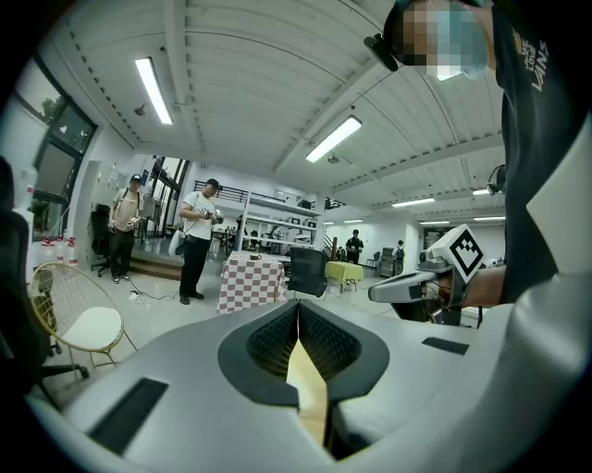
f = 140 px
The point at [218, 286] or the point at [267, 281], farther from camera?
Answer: The point at [218, 286] is deeper.
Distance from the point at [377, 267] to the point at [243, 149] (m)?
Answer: 6.18 m or so.
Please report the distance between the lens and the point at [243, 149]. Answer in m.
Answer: I'd say 2.81 m.
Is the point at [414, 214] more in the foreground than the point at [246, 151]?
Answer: no
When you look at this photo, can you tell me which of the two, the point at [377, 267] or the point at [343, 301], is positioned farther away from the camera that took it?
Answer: My answer is the point at [377, 267].
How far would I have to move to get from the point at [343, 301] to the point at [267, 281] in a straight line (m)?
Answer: Approximately 1.84 m.
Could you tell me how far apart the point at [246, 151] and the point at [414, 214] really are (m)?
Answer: Straight line: 6.39 m.
